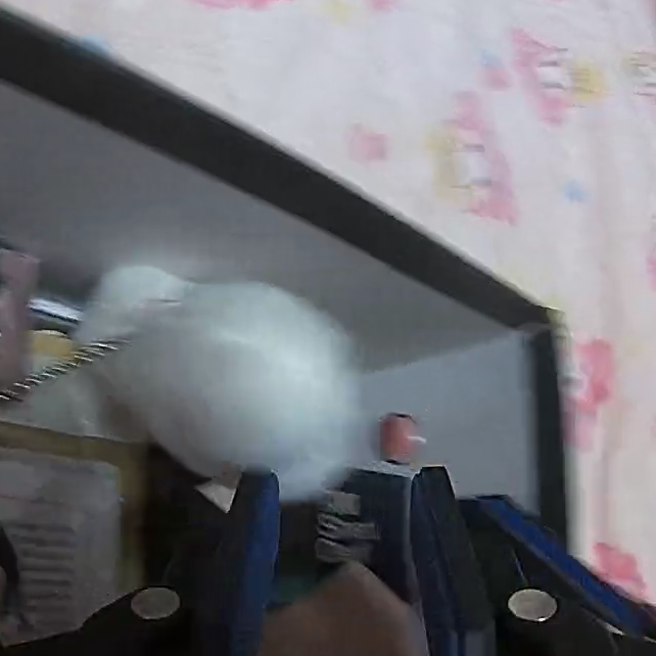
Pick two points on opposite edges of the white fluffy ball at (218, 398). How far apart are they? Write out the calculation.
True span ≈ 5.2 cm
Opposite edges: (200, 476), (247, 281)
Apparent span = √((247 − 200)² + (476 − 281)²) = 201 px
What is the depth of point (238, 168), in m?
0.121
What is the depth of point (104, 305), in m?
0.158
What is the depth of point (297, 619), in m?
0.168
